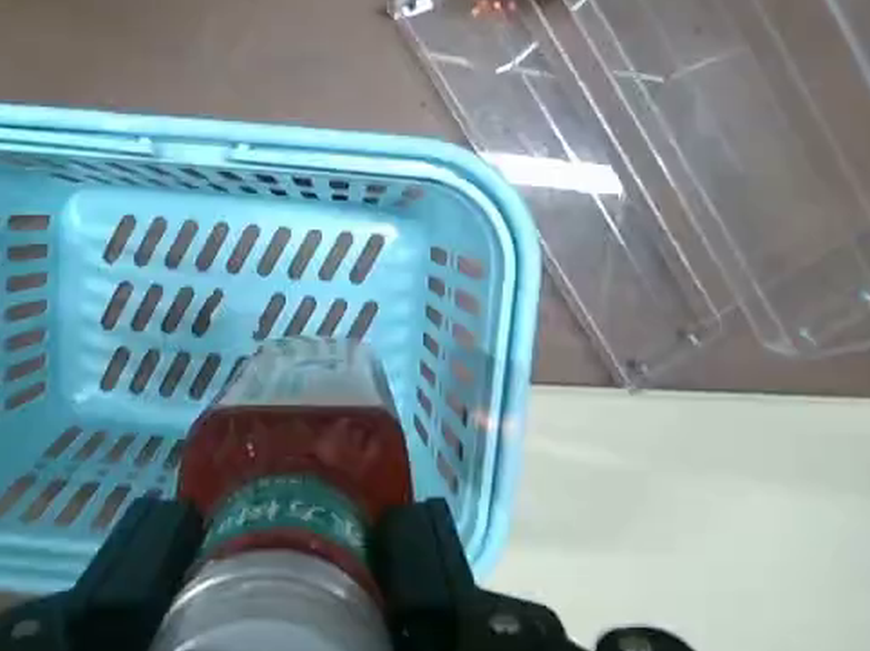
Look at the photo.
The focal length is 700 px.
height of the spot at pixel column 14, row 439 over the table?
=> About 7.9 cm
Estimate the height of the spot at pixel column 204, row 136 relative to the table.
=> About 17.8 cm
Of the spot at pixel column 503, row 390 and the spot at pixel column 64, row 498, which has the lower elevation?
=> The spot at pixel column 64, row 498
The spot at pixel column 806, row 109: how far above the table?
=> About 0.0 cm
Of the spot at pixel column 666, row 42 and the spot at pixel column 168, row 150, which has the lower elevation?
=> The spot at pixel column 666, row 42
